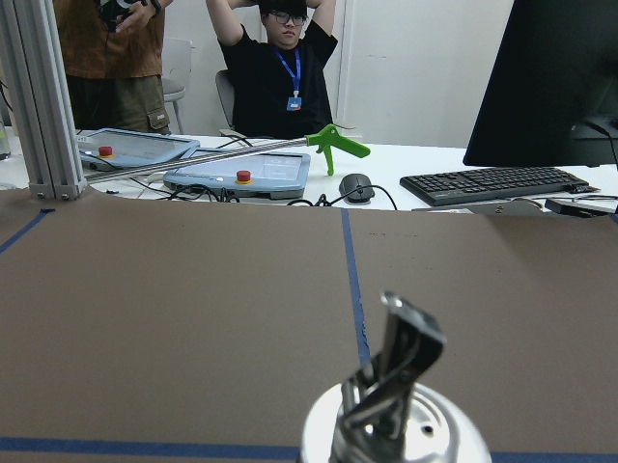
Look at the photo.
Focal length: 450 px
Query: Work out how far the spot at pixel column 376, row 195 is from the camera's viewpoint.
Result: ~0.966 m
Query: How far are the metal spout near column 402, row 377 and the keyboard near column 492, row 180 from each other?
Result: ~1.021 m
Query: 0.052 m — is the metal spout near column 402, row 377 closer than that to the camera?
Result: nope
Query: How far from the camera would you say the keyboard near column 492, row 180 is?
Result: ~1.033 m
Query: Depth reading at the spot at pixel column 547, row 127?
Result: ~0.731 m
